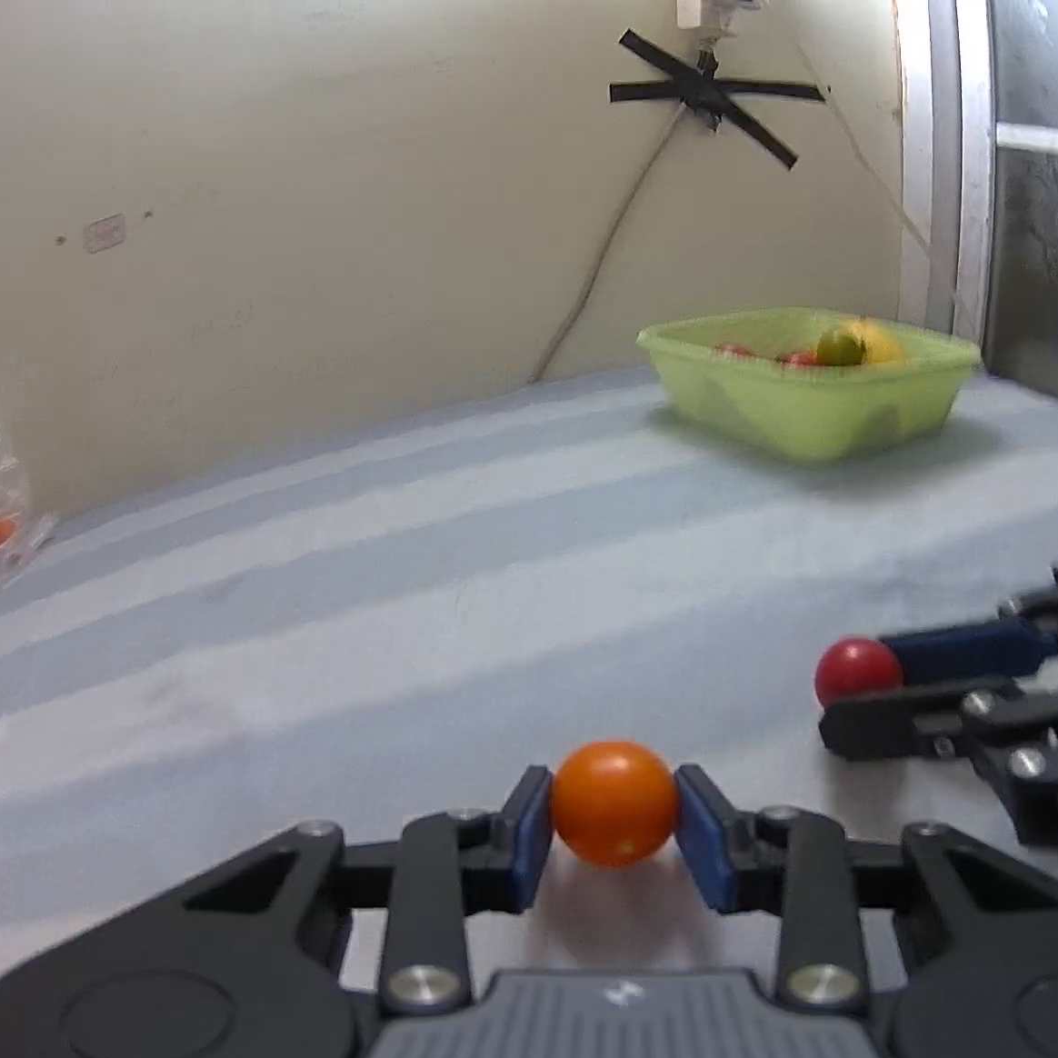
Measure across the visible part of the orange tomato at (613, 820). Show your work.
True span ≈ 2.6 cm
Edge pixels: (613, 741), (613, 866)
Apparent span = 866 - 741 = 125 px
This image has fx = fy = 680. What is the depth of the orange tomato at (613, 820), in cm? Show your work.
Distance = focal length * true span / apparent span = 680 * 2.6 / 125 = 14.1 cm
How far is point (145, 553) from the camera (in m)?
0.32
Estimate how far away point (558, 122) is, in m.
0.43
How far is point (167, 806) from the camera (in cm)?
17.4
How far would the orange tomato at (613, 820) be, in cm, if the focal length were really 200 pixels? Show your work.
Distance = focal length * true span / apparent span = 200 * 2.6 / 125 = 4.2 cm
